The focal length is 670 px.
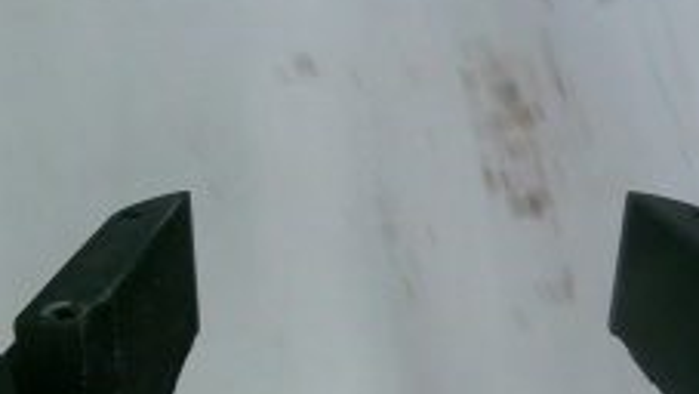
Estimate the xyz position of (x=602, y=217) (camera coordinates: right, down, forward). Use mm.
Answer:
(94, 7, 249)

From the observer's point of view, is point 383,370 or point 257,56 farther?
point 257,56

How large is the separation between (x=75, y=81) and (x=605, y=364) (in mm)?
229

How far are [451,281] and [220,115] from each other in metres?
0.110

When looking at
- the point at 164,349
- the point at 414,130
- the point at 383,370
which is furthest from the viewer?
the point at 414,130

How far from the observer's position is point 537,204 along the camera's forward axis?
251mm

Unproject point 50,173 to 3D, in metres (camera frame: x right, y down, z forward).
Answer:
(-0.116, -0.009, 0.258)

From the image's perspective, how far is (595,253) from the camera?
0.246 metres

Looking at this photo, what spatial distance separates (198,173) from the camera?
10.12 inches

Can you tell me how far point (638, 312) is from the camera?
99 mm

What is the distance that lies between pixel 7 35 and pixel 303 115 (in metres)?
0.129

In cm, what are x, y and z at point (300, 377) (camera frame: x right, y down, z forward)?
(-1.8, 6.4, 23.7)

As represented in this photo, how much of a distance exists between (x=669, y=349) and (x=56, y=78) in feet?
0.821

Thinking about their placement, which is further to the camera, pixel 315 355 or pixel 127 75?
pixel 127 75

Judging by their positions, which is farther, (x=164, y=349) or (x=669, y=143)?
(x=669, y=143)

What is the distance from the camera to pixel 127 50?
27.1 cm

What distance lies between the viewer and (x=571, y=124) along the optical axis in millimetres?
258

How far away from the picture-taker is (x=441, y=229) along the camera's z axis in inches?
9.82

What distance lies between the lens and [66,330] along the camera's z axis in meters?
0.067

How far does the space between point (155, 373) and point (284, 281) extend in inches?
6.35

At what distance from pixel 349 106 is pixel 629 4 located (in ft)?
0.398

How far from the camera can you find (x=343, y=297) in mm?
244

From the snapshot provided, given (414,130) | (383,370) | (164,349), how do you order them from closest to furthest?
(164,349)
(383,370)
(414,130)
